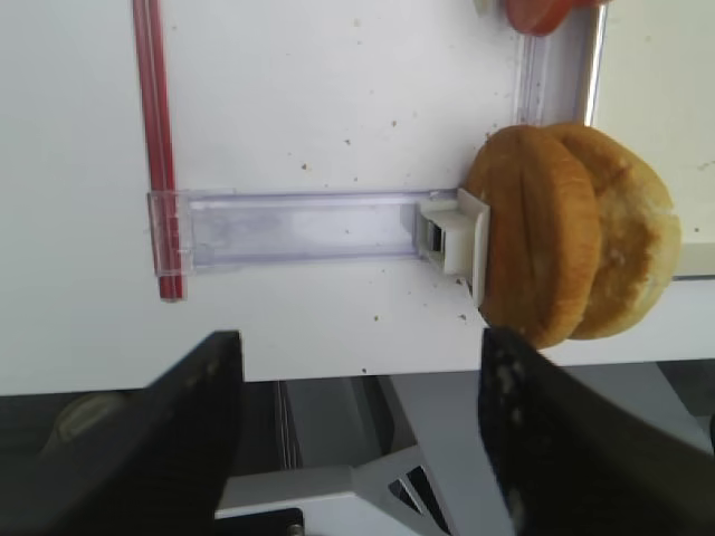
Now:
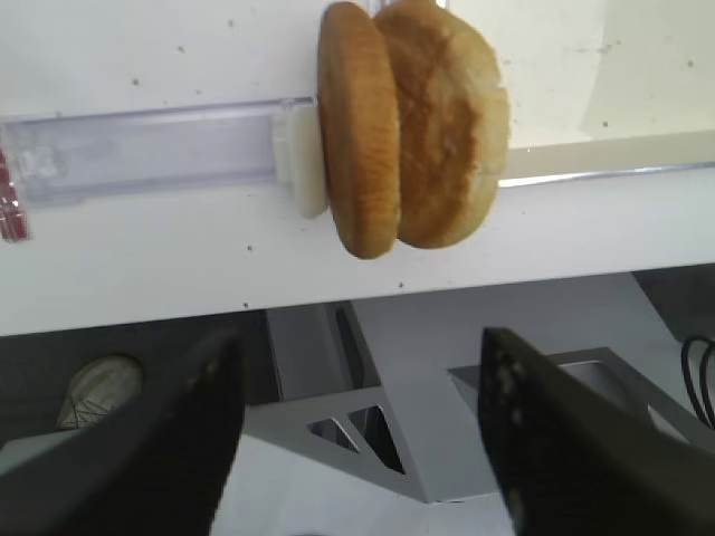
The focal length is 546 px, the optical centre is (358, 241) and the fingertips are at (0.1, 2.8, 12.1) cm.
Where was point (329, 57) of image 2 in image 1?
[520, 174]
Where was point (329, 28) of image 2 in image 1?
[523, 151]
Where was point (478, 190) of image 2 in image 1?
[645, 298]
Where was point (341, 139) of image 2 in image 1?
[533, 246]
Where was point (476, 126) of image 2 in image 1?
[651, 245]
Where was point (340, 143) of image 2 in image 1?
[530, 249]
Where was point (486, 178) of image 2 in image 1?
[654, 288]
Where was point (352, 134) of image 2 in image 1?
[561, 249]
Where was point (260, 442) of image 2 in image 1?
[364, 502]
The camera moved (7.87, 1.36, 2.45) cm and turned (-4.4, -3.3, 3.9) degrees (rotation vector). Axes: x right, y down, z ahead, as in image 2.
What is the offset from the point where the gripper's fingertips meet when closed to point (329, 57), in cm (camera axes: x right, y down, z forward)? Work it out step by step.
In image 1: (520, 174)
Lens distortion: small
Corrected for the turn = (520, 174) rotated by (4.4, 3.3, -3.9) degrees = (551, 117)
Disparity in x = 551 - 329 = 222 px
Pixels from centre = 551 - 358 = 193 px
Depth = (focal length × move right - pixels from centre × move ahead) / disparity = (546 × 7.87 - 193 × 2.45) / 222 = (4297.02 - 472.85) / 222 = 3824.17 / 222 = 17.2 cm
Right of the camera = (x - centre x) × depth / focal length = (329 - 358) × 17.2 / 546 = -0.9 cm
Down from the camera = (y - centre y) × depth / focal length = (57 - 241) × 17.2 / 546 = -5.8 cm
Offset = (right, down, depth) - fingertips = (-0.9, -5.8, 17.2) - (0.1, 2.8, 12.1) = (-1.0, -8.6, 5.1) cm
Is that point where the fingertips would close? no
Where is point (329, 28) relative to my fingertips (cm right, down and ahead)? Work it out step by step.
In image 1: (523, 151)
Lens distortion: small
Corrected for the turn = (523, 151) rotated by (4.4, 3.3, -3.9) degrees = (553, 93)
Disparity in x = 553 - 329 = 224 px
Pixels from centre = 553 - 358 = 195 px
Depth = (focal length × move right - pixels from centre × move ahead) / disparity = (546 × 7.87 - 195 × 2.45) / 224 = (4297.02 - 477.75) / 224 = 3819.27 / 224 = 17.1 cm
Right of the camera = (x - centre x) × depth / focal length = (329 - 358) × 17.1 / 546 = -0.9 cm
Down from the camera = (y - centre y) × depth / focal length = (28 - 241) × 17.1 / 546 = -6.7 cm
Offset = (right, down, depth) - fingertips = (-0.9, -6.7, 17.1) - (0.1, 2.8, 12.1) = (-1.0, -9.5, 5.0) cm
Is that point where the fingertips would close? no
